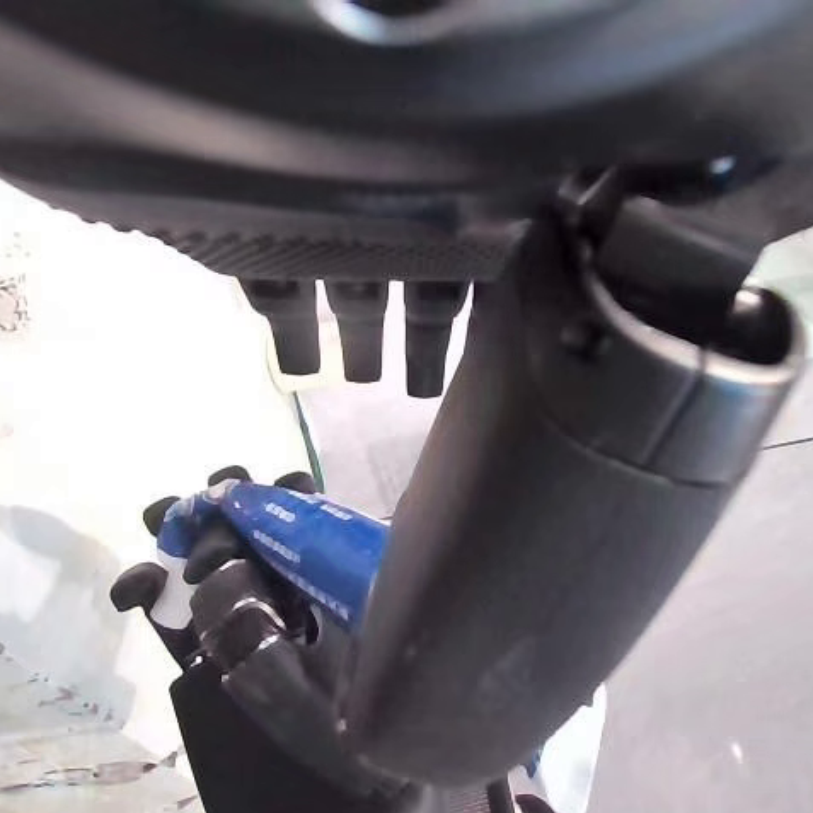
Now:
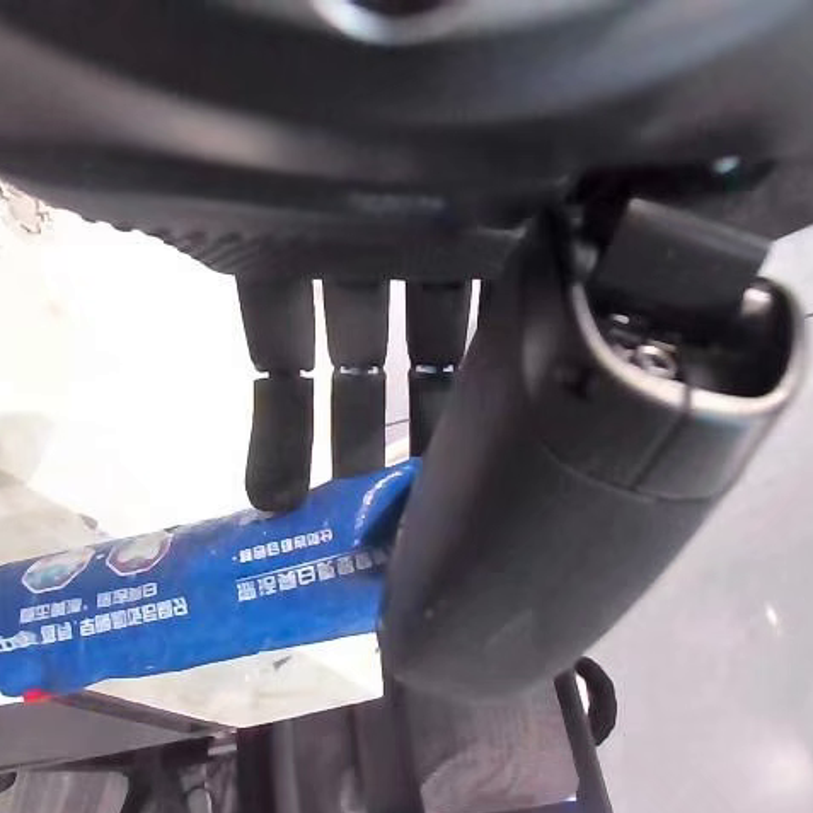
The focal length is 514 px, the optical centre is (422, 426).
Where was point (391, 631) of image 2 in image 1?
on the gripper
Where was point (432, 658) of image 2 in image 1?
on the gripper
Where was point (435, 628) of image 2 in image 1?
on the gripper
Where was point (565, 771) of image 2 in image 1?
out of view
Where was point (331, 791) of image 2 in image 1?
out of view
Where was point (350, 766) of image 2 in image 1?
out of view
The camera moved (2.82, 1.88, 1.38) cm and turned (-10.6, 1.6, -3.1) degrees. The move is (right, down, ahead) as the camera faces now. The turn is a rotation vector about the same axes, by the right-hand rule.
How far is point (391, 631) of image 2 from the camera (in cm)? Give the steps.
In image 1: it moves with the camera, so can't triangulate
Estimated depth ≈ 7.3 cm
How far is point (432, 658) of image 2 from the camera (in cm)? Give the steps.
In image 1: it moves with the camera, so can't triangulate
Estimated depth ≈ 7.9 cm
